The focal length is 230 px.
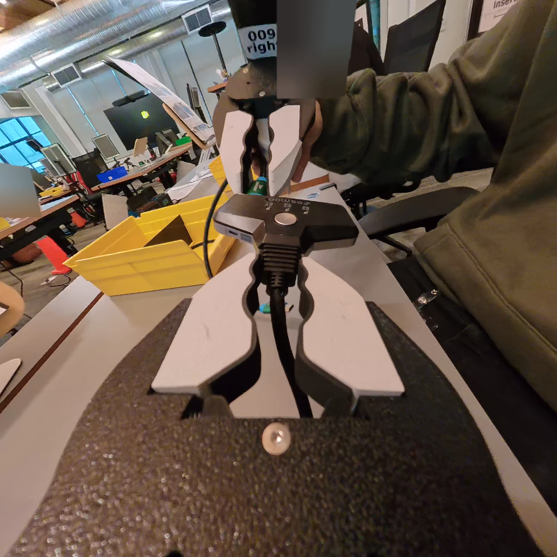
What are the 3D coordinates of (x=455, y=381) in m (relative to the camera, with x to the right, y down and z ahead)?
(0.156, 0.090, 0.205)

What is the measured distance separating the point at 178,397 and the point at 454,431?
0.221 feet

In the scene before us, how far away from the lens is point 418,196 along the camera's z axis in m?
0.487

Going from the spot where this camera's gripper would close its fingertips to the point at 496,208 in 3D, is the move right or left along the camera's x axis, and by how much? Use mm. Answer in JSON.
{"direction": "right", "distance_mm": 235}

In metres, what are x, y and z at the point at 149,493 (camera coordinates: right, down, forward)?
(-0.023, 0.038, 0.042)

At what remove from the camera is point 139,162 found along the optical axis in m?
3.554

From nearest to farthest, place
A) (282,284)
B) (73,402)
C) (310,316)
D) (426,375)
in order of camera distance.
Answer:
(426,375) → (310,316) → (282,284) → (73,402)

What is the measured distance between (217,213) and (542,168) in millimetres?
284

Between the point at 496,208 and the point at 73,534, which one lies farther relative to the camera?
the point at 496,208

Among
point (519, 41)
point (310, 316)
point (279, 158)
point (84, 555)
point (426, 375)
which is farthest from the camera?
point (519, 41)

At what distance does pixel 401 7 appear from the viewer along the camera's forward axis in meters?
3.071

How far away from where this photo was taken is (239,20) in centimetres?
19.0

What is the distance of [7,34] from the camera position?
13.072ft

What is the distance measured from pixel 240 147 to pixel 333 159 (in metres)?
0.173

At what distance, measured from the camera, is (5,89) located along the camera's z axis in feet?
15.991

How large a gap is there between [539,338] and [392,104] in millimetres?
291

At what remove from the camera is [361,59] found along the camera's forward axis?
819 millimetres

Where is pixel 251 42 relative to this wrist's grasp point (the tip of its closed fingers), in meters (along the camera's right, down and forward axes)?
(-0.024, -0.199, 0.065)

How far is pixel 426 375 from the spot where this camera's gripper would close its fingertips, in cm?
9.6

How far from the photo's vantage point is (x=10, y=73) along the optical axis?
4525 millimetres

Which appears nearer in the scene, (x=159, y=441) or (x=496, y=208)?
(x=159, y=441)

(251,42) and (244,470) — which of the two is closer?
(244,470)

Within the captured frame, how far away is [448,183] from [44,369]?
2581 mm

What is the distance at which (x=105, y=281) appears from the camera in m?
0.476

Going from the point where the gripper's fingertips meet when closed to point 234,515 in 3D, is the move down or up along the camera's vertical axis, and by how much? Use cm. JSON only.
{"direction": "down", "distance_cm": 5.1}

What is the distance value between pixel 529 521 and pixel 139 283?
55.7 cm

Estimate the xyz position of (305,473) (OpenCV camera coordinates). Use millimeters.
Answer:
(5, 37, 44)
